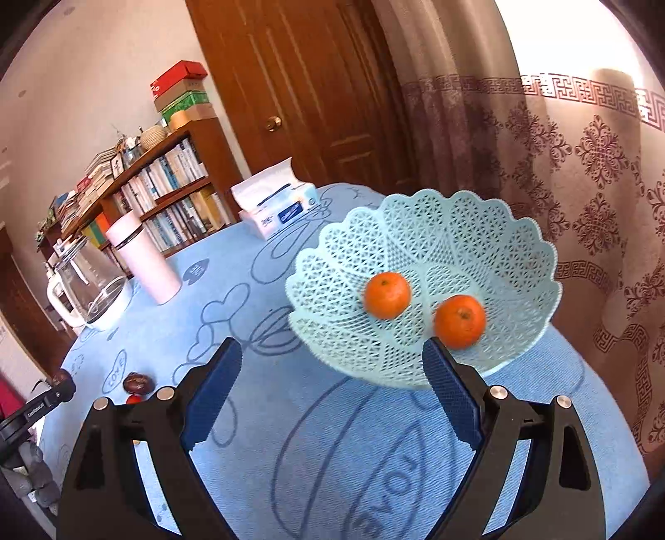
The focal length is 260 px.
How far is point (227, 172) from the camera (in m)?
1.041
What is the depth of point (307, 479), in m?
0.123
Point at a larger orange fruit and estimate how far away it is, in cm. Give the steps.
Position in the image: (386, 297)
Edges: (363, 295), (411, 295)
Size in pixels = 411 − 363 = 48 px
Physical size ≈ 3.8 cm
Distance from the camera = focal length × physical size ÷ size in pixels = 260 × 3.8 ÷ 48 = 20.6 cm
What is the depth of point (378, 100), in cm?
92.3
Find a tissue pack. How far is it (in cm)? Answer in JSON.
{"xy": [273, 199], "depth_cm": 41.6}
